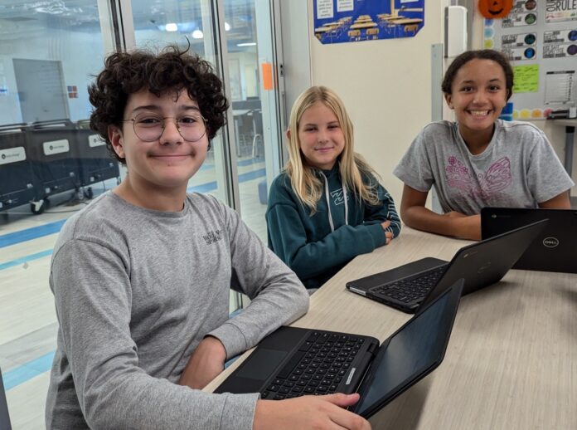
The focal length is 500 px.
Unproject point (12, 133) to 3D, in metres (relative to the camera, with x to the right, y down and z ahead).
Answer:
(-0.90, -0.27, 1.64)

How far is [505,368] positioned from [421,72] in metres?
2.14

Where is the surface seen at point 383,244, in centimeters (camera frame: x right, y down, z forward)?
(31, 10, 163)

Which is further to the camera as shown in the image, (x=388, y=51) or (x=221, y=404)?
(x=388, y=51)

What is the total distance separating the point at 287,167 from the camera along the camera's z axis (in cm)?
174

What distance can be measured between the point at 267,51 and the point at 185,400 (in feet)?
8.64

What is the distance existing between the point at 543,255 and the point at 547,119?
3387 millimetres

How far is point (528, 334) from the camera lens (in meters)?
1.00

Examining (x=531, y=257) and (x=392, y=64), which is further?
(x=392, y=64)

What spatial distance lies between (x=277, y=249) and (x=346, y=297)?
1.59 ft

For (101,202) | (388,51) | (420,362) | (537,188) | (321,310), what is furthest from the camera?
(388,51)

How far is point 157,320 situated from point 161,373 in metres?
0.11

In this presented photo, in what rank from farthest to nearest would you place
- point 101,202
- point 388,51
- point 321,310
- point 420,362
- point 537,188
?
1. point 388,51
2. point 537,188
3. point 321,310
4. point 101,202
5. point 420,362

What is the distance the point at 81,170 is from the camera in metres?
1.96

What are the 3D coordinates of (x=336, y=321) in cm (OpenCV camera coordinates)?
(11, 23, 110)

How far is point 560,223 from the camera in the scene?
122cm

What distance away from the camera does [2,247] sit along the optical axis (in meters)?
1.77

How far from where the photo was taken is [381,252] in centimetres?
157

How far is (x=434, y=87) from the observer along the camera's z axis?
2.69 meters

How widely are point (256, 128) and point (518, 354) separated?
244 cm

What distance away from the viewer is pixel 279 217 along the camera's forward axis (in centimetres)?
162

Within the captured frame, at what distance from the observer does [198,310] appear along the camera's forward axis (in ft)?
3.50

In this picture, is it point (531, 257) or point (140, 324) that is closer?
point (140, 324)
